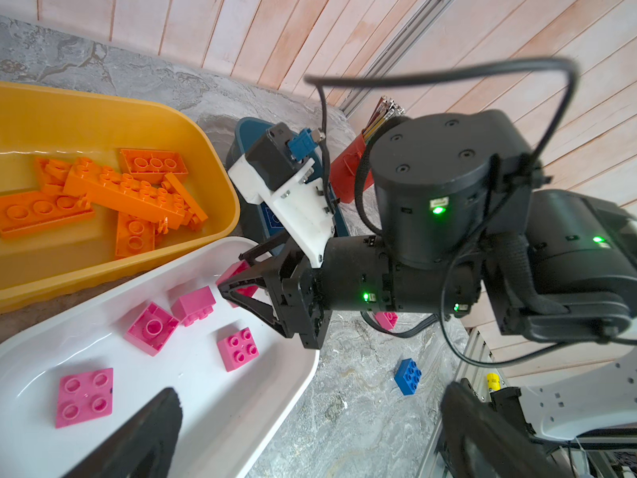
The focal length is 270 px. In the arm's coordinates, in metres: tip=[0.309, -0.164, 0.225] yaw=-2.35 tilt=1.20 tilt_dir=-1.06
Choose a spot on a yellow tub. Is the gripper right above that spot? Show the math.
Yellow tub: pixel (0, 123)
Where the gripper would land: (163, 436)
Error right in the picture ≈ -0.198 m
Error up in the picture ≈ 0.199 m
Picture right, in the arm's axes = (cos(yaw), sin(yaw)) = (cos(-2.35), sin(-2.35)) = (-0.703, -0.711)
Picture up, in the arm's axes = (-sin(yaw), cos(yaw)) = (0.711, -0.703)
Move = error right * picture right + error up * picture up = -0.198 * (-0.703, -0.711) + 0.199 * (0.711, -0.703) = (0.281, 0.001) m
New position = tip + move = (0.309, -0.164) + (0.281, 0.001) = (0.590, -0.163) m
Length of the move = sqrt(0.281^2 + 0.001^2) = 0.281 m
Lined up (within 0.02 m)? 0.281 >= 0.02, so no
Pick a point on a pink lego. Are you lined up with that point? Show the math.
Pink lego: pixel (85, 390)
Where the gripper would land: (163, 436)
Error right in the picture ≈ -0.066 m
Error up in the picture ≈ 0.023 m
Picture right, in the arm's axes = (cos(yaw), sin(yaw)) = (cos(-2.35), sin(-2.35)) = (-0.703, -0.711)
Picture up, in the arm's axes = (-sin(yaw), cos(yaw)) = (0.711, -0.703)
Move = error right * picture right + error up * picture up = -0.066 * (-0.703, -0.711) + 0.023 * (0.711, -0.703) = (0.063, 0.031) m
New position = tip + move = (0.309, -0.164) + (0.063, 0.031) = (0.372, -0.133) m
Length of the move = sqrt(0.063^2 + 0.031^2) = 0.070 m
Lined up (within 0.02 m)? 0.070 >= 0.02, so no
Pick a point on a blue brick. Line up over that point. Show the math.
Blue brick: pixel (409, 374)
Where the gripper would land: (163, 436)
Error right in the picture ≈ 0.359 m
Error up in the picture ≈ 0.090 m
Picture right, in the arm's axes = (cos(yaw), sin(yaw)) = (cos(-2.35), sin(-2.35)) = (-0.703, -0.711)
Picture up, in the arm's axes = (-sin(yaw), cos(yaw)) = (0.711, -0.703)
Move = error right * picture right + error up * picture up = 0.359 * (-0.703, -0.711) + 0.090 * (0.711, -0.703) = (-0.188, -0.319) m
New position = tip + move = (0.309, -0.164) + (-0.188, -0.319) = (0.121, -0.483) m
Length of the move = sqrt((-0.188)^2 + (-0.319)^2) = 0.370 m
Lined up to begin with (within 0.02 m)? 0.370 >= 0.02, so no
